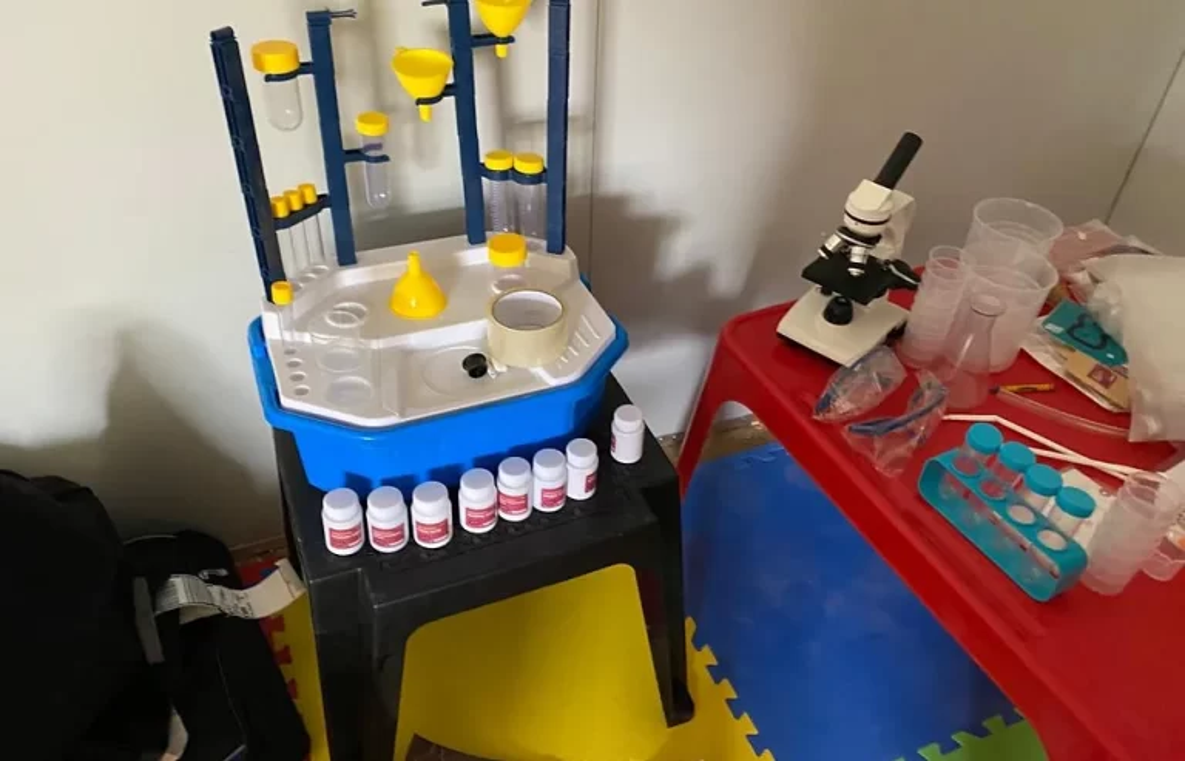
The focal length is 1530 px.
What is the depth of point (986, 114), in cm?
236.7
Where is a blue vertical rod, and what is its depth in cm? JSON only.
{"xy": [247, 153], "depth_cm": 170.9}
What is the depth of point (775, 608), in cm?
224.3
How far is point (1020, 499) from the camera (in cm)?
174.8
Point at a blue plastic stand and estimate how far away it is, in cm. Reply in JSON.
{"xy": [1005, 533], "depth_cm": 174.8}
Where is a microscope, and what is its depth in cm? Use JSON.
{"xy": [858, 269], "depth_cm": 191.1}
